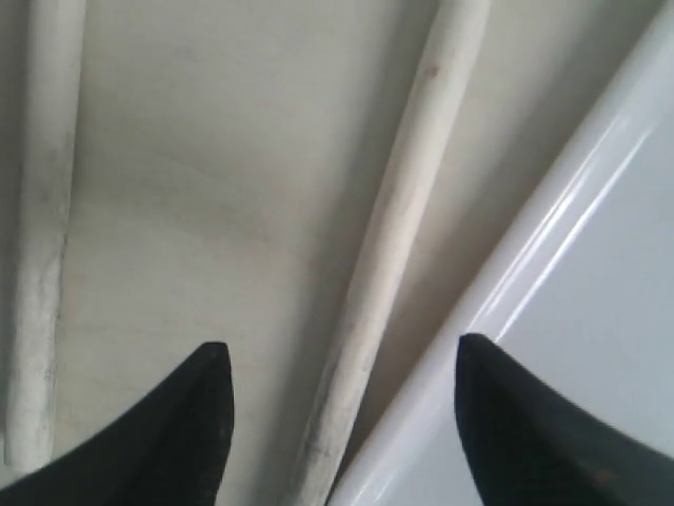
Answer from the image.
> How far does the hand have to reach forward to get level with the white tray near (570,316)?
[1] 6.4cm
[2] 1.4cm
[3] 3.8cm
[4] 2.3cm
3
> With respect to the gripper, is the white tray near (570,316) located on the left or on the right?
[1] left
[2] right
2
